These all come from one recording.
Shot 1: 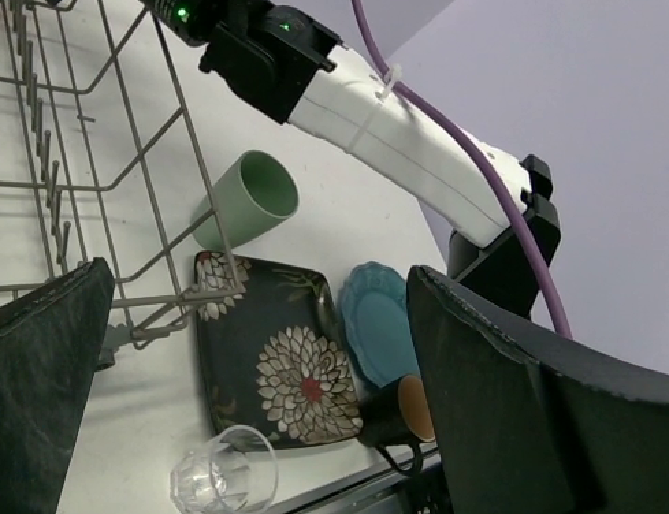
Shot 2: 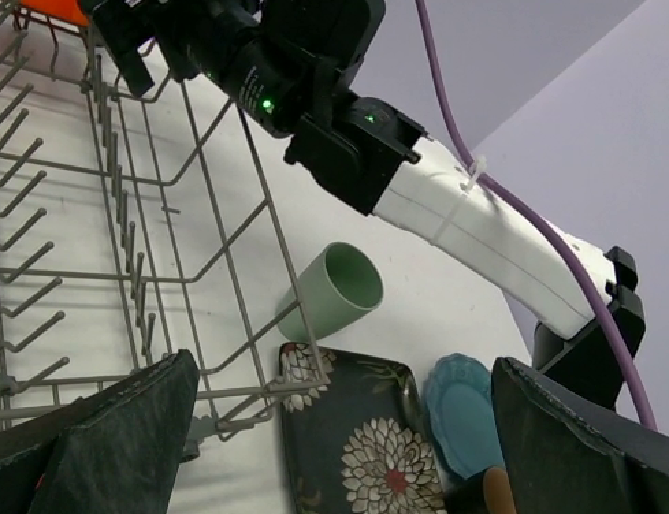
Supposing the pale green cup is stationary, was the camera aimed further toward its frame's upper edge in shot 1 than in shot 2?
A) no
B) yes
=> A)
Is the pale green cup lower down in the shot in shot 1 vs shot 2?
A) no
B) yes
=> A)
